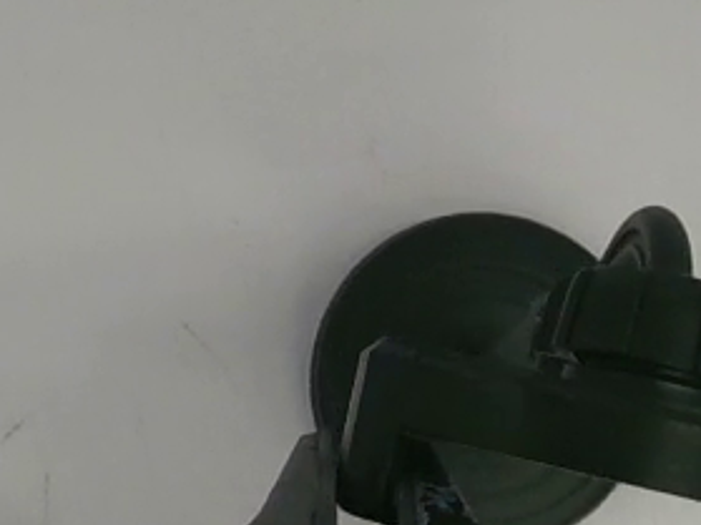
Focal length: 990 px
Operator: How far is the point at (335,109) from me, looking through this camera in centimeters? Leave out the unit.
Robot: 37.2
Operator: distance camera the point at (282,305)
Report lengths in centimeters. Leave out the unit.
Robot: 35.7
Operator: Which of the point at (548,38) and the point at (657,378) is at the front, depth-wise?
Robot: point at (657,378)
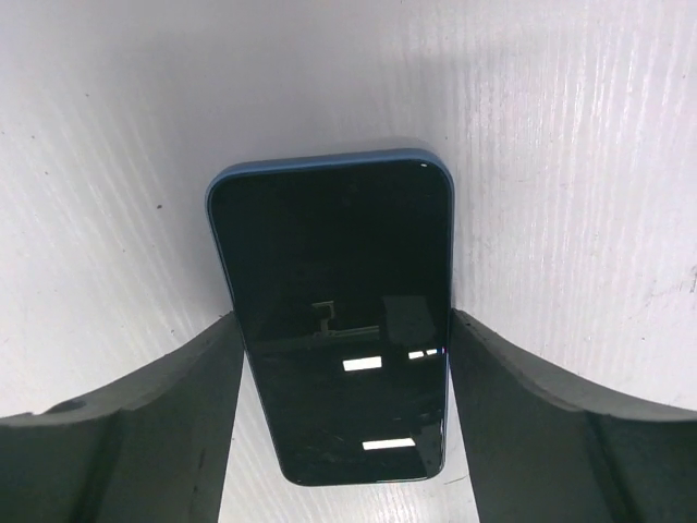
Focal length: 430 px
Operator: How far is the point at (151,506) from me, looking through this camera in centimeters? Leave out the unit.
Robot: 7.7
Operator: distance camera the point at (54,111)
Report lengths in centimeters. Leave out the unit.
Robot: 11.5
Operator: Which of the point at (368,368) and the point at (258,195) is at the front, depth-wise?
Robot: point at (258,195)
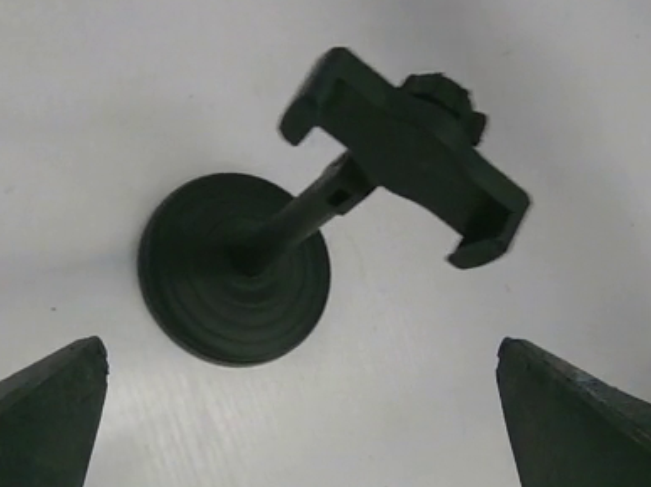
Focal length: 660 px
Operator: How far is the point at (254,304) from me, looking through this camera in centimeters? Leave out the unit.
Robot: 36.2
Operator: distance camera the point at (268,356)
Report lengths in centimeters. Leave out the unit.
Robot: 36.2
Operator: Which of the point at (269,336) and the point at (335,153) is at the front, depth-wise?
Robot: point at (269,336)
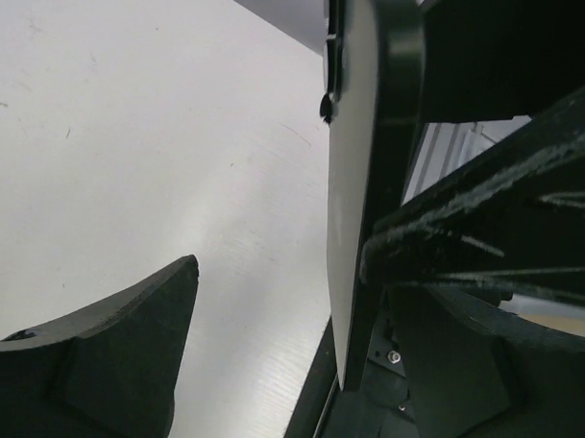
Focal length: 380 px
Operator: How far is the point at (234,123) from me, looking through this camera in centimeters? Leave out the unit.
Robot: 46.5
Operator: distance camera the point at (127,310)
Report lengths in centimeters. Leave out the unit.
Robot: 9.0
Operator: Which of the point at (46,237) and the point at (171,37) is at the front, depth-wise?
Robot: point at (46,237)
